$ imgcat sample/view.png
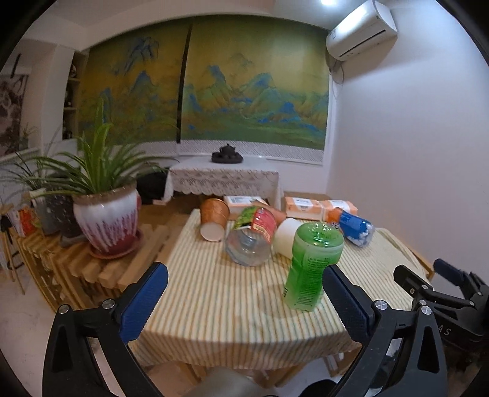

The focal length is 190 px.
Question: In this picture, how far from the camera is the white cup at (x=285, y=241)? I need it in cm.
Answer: ~33.6 cm

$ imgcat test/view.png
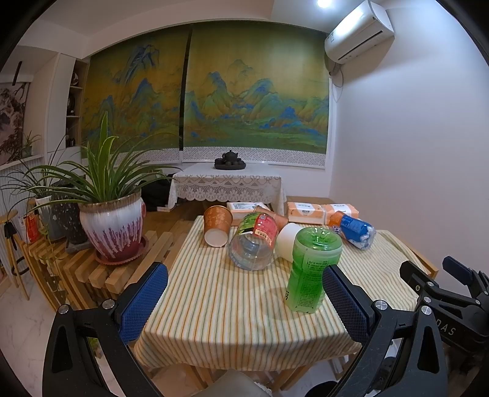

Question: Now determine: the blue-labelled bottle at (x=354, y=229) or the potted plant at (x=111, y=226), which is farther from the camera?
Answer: the blue-labelled bottle

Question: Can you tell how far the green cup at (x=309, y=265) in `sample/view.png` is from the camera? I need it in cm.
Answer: ~21.1 cm

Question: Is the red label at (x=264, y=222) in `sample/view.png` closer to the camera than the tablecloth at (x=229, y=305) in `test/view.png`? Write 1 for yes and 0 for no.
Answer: 0

